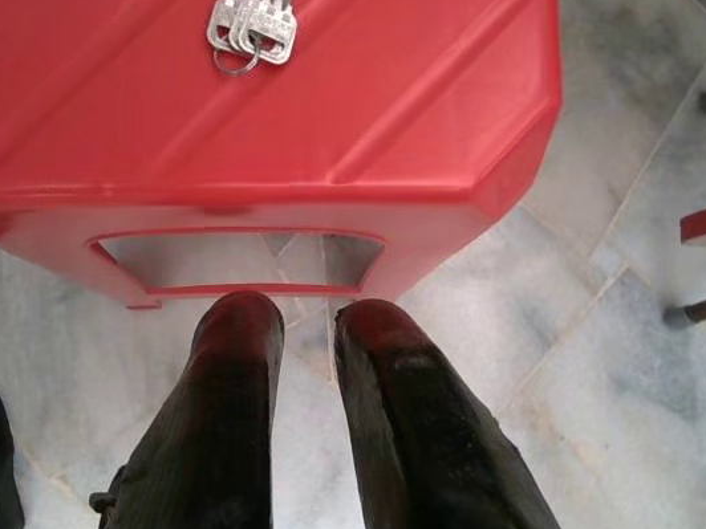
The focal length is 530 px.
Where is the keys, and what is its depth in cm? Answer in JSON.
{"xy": [252, 27], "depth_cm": 19.3}
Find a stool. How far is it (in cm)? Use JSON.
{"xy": [102, 119], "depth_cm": 19.6}
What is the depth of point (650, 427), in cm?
62.3
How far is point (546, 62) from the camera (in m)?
0.201
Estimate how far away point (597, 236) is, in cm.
63.8
